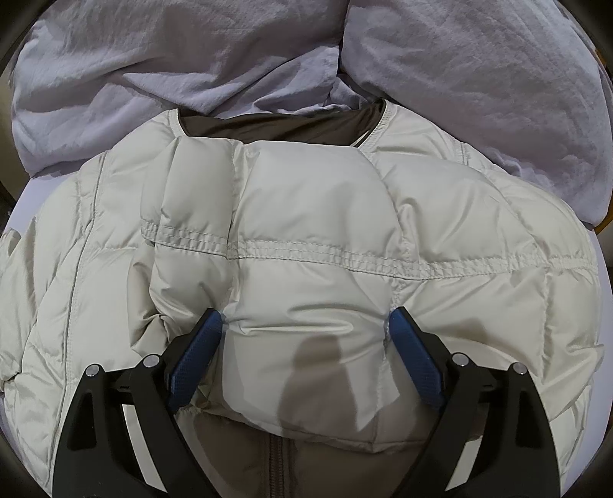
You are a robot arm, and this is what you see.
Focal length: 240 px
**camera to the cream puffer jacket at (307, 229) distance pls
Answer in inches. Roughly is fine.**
4

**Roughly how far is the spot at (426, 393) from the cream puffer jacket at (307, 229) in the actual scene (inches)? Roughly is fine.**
3

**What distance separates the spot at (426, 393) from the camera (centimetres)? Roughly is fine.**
7

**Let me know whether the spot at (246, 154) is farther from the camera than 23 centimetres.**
No

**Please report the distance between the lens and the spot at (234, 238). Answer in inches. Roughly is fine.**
4

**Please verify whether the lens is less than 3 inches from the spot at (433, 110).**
No

